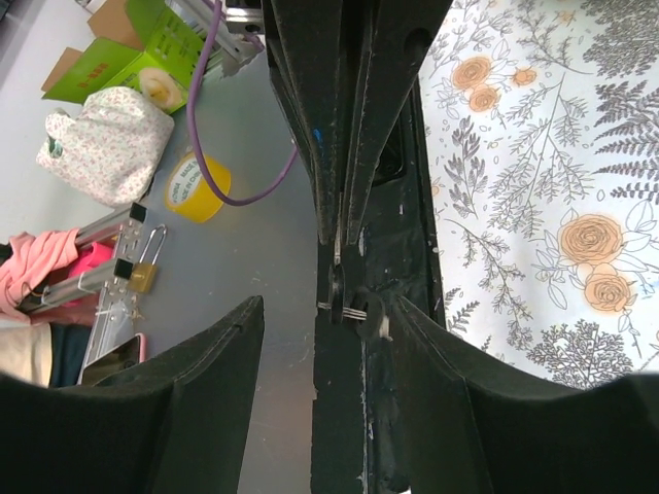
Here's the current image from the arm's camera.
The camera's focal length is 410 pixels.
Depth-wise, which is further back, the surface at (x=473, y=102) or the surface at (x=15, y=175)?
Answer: the surface at (x=15, y=175)
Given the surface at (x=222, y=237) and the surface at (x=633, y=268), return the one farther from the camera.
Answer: The surface at (x=222, y=237).
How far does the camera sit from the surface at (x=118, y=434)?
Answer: Approximately 2.1 inches.
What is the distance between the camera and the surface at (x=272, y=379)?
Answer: I'd estimate 16.3 inches.
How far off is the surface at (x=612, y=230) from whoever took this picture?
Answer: Somewhere near 11.3 inches.
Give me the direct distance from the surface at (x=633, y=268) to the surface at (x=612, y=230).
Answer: The distance is about 1.2 inches.
